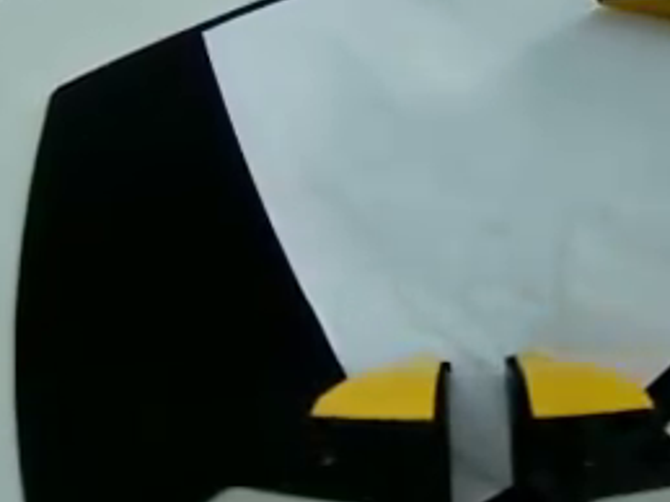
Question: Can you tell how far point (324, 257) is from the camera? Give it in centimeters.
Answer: Looks like 16.8 centimeters.

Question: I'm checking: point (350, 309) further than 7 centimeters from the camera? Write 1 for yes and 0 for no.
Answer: 1

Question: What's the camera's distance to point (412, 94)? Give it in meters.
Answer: 0.210 meters from the camera.

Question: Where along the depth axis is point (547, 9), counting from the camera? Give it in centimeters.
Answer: Looks like 22.0 centimeters.

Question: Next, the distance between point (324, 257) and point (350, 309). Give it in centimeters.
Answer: They're about 2.2 centimeters apart.

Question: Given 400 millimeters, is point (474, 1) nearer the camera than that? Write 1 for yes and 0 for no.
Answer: 1

